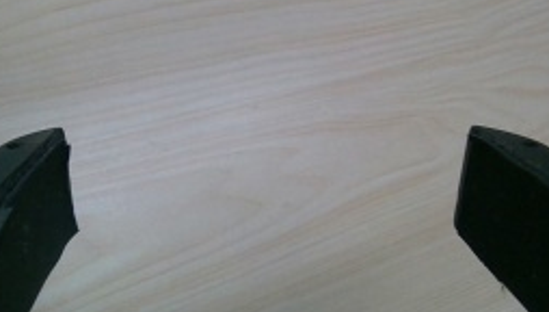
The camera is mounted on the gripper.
The camera sees the spot at (x=202, y=196) at a depth of 24 centimetres.
From the spot at (x=403, y=57) to the spot at (x=375, y=310) it is 15 centimetres.
Seen from the camera, of the spot at (x=225, y=83) and the spot at (x=465, y=122) the further one is the spot at (x=465, y=122).
